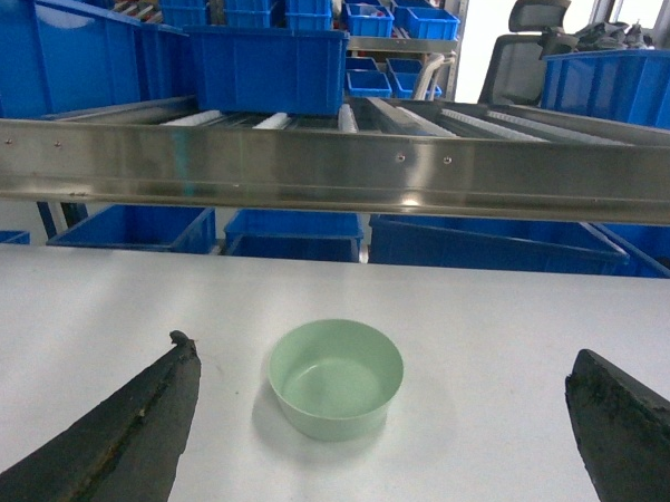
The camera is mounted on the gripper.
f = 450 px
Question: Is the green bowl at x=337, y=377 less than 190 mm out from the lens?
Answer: no

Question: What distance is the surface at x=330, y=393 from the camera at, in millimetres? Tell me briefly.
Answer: Close to 420 mm.

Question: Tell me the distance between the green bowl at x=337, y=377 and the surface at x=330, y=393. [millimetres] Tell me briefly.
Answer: Around 21 mm.

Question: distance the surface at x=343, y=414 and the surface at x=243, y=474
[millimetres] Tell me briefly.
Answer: 100 mm

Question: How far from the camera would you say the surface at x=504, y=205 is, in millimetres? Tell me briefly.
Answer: Roughly 587 mm.

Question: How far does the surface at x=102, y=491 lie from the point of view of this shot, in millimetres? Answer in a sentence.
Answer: The depth is 66 mm.

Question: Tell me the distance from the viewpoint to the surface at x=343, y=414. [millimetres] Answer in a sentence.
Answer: It's 400 mm away.

